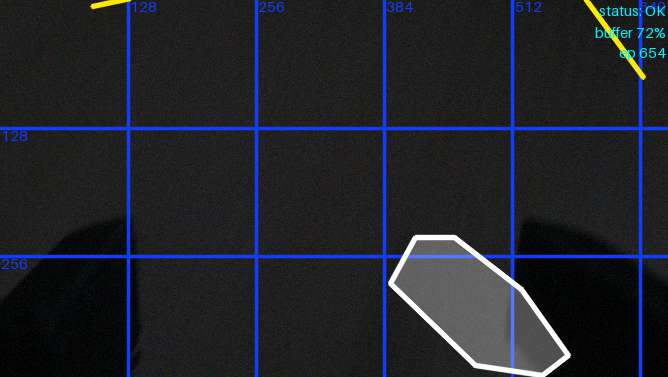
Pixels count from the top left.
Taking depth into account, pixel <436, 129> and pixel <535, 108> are 3.9 cm apart.
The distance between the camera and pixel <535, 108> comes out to 21.5 cm.
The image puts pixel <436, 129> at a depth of 20.4 cm.
